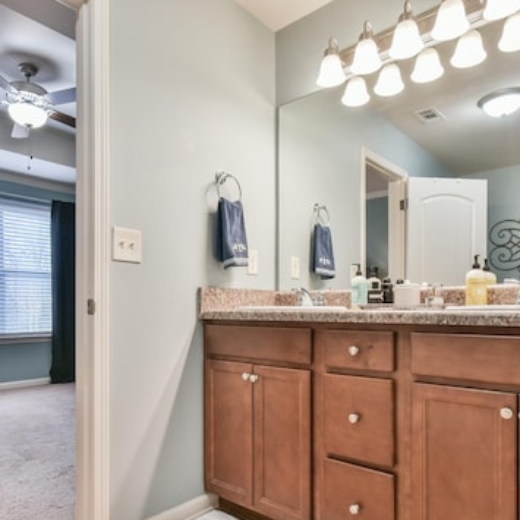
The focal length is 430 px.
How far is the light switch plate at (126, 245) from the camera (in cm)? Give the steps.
Endpoints: (126, 228), (126, 262)
Actual size ≈ 12.6 cm
Size in pixels = 262 - 228 = 34 px
Distance = focal length * actual size / size in pixels = 430 * 12.6 / 34 = 159.4 cm
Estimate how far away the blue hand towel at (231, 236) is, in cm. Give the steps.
Endpoints: (229, 199), (229, 267)
Actual size ≈ 29.6 cm
Size in pixels = 267 - 199 = 68 px
Distance = focal length * actual size / size in pixels = 430 * 29.6 / 68 = 187.2 cm
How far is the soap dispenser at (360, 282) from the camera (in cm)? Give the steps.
Endpoints: (358, 263), (360, 307)
Actual size ≈ 19.7 cm
Size in pixels = sqrt((360 - 358)^2 + (307 - 263)^2) = 44 px
Distance = focal length * actual size / size in pixels = 430 * 19.7 / 44 = 192.5 cm
